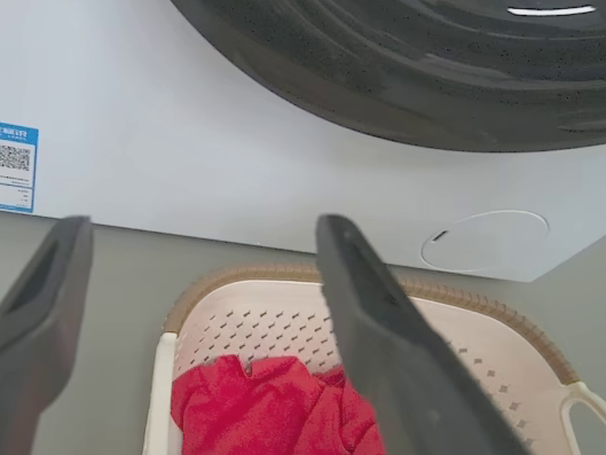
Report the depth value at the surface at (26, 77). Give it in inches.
Approximately 12.9 in
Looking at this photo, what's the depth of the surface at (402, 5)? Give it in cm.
Approximately 29.4 cm
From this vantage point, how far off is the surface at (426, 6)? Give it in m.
Approximately 0.298 m
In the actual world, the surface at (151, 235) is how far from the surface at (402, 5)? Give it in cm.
Approximately 31.8 cm
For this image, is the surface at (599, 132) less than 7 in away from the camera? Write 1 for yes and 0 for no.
0
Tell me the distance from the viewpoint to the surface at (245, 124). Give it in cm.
Approximately 38.5 cm
